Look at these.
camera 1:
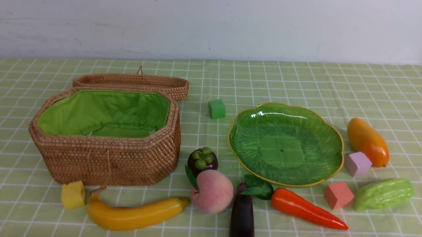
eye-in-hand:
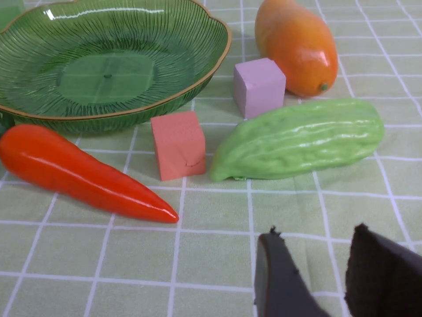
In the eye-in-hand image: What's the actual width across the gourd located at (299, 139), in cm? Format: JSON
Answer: {"result_cm": 4.8}
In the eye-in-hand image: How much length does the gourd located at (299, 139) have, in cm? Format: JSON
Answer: {"result_cm": 12.1}
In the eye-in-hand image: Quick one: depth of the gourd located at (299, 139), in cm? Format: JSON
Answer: {"result_cm": 26.9}
